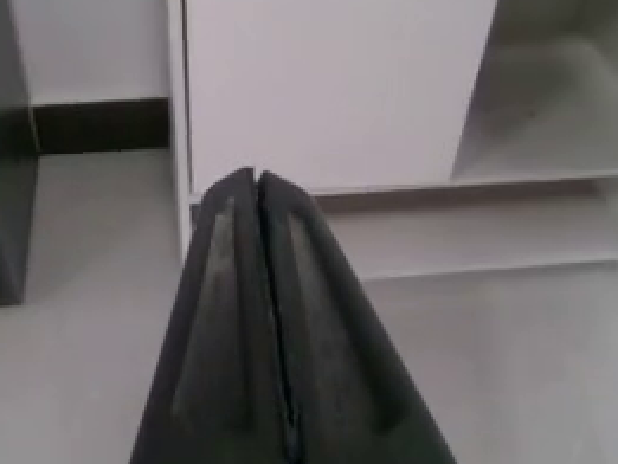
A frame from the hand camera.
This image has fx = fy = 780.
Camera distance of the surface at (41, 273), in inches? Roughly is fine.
Around 31 in

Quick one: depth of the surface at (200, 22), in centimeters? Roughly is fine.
Around 57 cm

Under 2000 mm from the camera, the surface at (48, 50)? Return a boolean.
True

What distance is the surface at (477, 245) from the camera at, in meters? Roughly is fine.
Around 0.86 m

